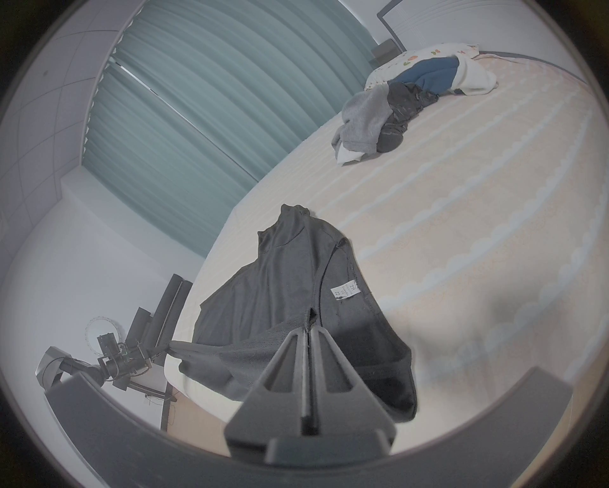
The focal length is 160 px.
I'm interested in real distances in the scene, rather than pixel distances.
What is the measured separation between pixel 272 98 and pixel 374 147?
1.331 meters

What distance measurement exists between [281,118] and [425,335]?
161.0 centimetres

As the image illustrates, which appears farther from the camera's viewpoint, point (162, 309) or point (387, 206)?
point (162, 309)

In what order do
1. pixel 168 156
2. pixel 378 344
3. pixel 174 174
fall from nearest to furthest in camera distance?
pixel 378 344
pixel 168 156
pixel 174 174

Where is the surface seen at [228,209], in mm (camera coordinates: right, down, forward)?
(-898, -402, 1817)

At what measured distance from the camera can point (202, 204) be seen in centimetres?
172.7

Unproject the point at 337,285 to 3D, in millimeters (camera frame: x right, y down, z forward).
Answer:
(44, 54, 210)

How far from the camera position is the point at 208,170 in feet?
4.803

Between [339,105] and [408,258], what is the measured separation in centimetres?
154.1

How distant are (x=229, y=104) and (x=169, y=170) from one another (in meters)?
0.971

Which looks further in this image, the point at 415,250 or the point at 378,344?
the point at 415,250

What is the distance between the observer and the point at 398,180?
0.778ft

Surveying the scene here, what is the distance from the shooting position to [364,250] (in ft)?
0.705

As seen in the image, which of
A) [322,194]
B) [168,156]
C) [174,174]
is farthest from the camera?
[174,174]

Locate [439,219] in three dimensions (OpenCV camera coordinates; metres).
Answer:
(0.159, -0.029, 0.158)

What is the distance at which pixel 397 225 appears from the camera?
19.9 cm

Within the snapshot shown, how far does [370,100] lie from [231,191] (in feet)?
5.528

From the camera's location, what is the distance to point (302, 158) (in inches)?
29.71

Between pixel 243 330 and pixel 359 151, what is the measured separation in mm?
439

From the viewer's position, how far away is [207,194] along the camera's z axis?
1647mm

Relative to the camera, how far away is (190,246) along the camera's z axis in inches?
85.86

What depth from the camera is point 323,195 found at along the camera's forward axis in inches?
15.03

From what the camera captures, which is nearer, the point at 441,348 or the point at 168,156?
the point at 441,348
